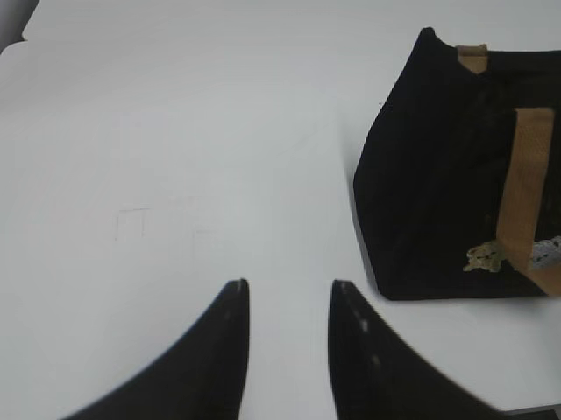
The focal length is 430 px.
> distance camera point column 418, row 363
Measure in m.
0.080 m
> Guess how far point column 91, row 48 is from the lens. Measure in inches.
26.7 in
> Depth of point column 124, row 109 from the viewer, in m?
0.579 m
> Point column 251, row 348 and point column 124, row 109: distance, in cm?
37.2 cm
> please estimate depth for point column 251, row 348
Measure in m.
0.367 m
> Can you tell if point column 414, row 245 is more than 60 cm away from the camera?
No
